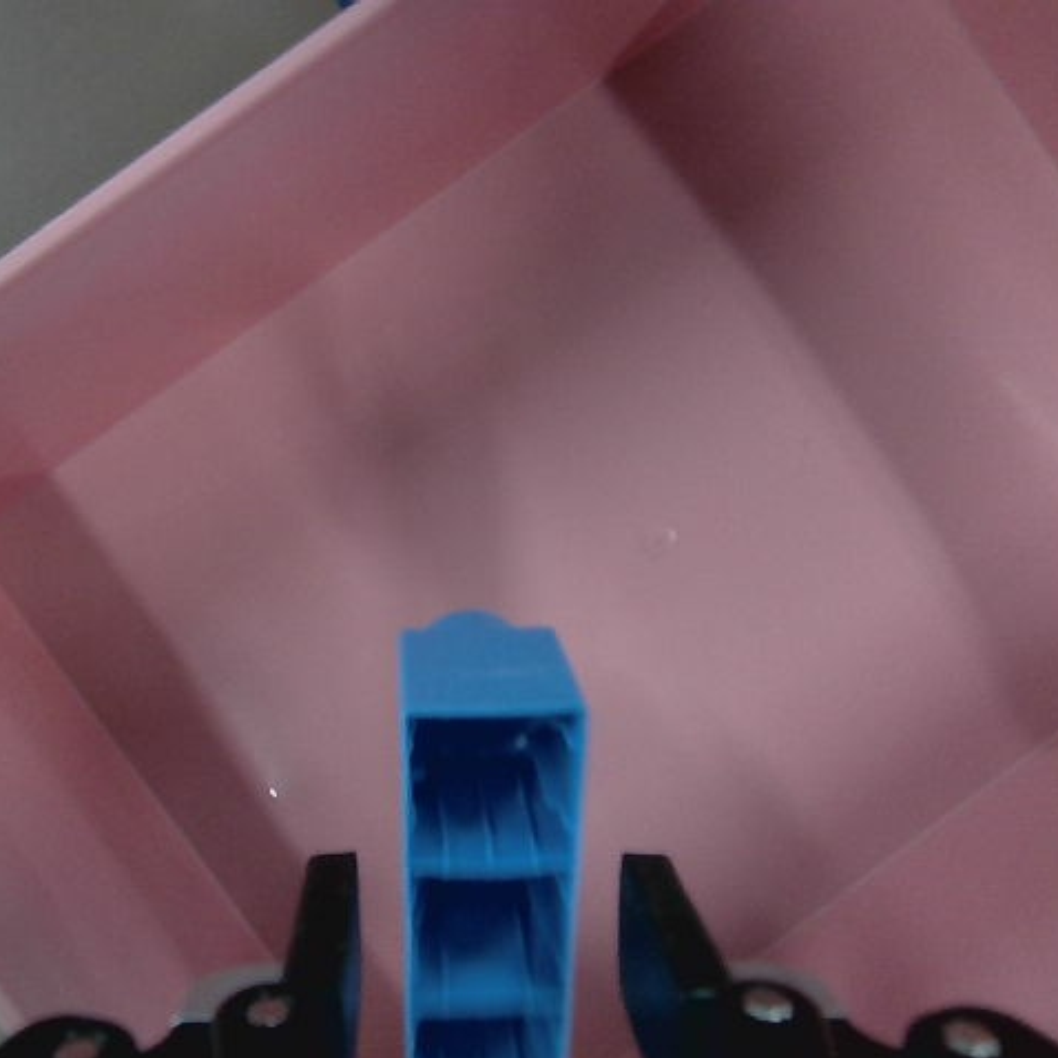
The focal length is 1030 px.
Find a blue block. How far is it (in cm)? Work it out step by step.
Location: (494, 713)
Endpoints: (406, 837), (578, 837)
Apparent size = 578 - 406 = 172 px
Actual size ≈ 2.9 cm
Distance = focal length × actual size / apparent size = 1030 × 2.9 / 172 = 17.4 cm
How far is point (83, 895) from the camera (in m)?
0.220
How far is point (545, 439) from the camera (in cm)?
28.4
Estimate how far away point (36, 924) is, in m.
0.197
